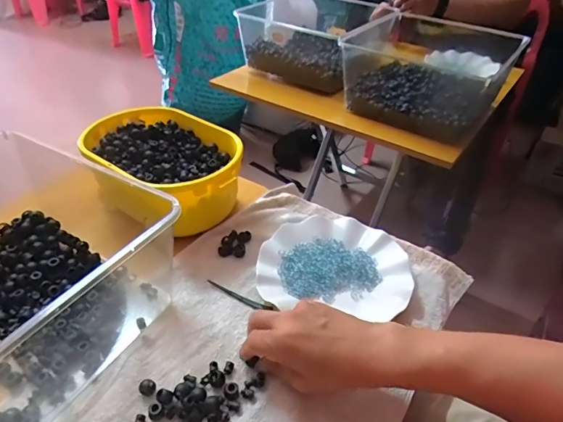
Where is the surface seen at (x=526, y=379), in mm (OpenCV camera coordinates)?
(204, 140, 349)

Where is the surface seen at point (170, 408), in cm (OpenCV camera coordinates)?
(-10.2, 18.3, 38.8)

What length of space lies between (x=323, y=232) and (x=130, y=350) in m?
0.275

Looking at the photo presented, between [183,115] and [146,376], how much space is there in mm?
382

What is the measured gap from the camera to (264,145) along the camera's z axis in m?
1.723

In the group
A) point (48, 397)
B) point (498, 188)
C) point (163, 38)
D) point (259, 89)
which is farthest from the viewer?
point (498, 188)

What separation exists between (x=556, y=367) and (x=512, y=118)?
1357 millimetres

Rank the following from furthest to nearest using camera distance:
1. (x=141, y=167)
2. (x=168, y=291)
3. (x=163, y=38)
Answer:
(x=163, y=38)
(x=141, y=167)
(x=168, y=291)

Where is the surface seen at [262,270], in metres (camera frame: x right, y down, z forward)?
(-0.023, 0.072, 0.503)

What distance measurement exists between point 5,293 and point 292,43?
903 millimetres

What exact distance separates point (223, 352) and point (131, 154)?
315 mm

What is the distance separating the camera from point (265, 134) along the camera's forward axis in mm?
1802

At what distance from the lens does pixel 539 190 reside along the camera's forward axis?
5.171ft

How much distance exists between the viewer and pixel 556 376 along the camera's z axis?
1.119 feet

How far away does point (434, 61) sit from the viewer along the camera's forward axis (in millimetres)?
1101

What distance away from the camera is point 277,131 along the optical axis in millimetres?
1791

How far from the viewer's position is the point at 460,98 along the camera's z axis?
0.884m

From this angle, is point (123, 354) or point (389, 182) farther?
point (389, 182)

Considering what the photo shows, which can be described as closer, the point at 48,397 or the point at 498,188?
the point at 48,397

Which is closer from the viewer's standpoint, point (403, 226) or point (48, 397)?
point (48, 397)

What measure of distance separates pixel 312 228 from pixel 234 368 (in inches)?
8.40

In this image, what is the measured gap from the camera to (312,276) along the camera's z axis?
1.651 feet

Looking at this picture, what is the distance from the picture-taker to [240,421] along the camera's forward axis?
1.257ft
